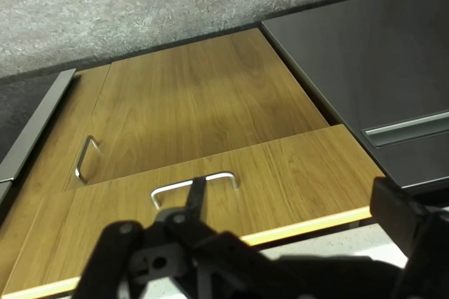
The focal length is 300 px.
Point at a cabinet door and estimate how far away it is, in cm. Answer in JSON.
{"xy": [201, 99], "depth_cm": 61.6}
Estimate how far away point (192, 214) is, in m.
0.122
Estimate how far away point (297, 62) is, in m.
0.653
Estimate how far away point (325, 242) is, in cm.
33.0
